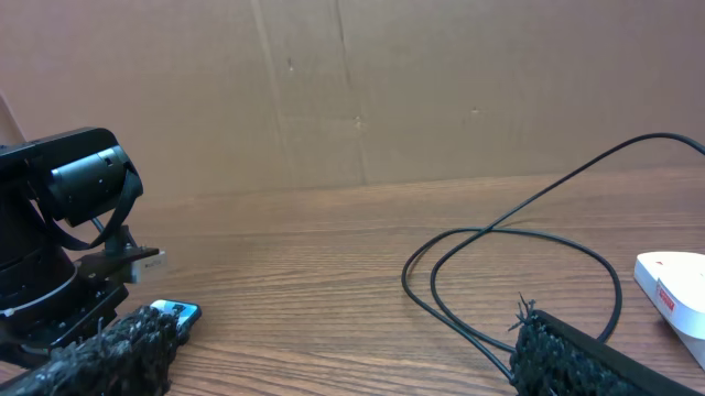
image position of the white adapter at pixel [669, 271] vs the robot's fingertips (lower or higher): higher
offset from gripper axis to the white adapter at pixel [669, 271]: 26 cm right, 11 cm down
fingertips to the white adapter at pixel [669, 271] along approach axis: 17 cm
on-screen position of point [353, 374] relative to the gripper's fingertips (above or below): below
